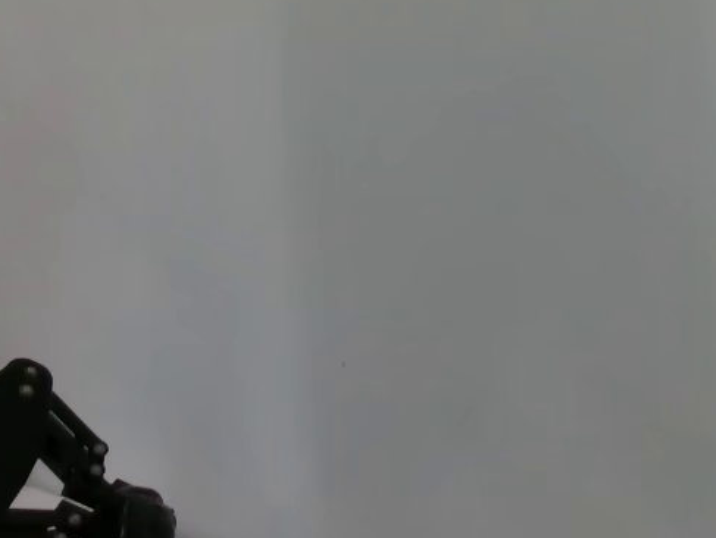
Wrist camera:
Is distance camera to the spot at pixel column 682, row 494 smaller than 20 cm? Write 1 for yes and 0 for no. 0
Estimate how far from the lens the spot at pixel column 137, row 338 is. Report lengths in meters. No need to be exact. Depth: 0.69 m.
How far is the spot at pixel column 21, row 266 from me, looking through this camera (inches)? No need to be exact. Maybe 31 in.
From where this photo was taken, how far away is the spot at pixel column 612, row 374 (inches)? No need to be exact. Roughly 17 in from the viewpoint.
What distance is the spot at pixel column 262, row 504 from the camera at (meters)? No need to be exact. Depth: 0.62 m.
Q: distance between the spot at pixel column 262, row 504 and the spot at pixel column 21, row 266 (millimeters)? It's about 326 mm.
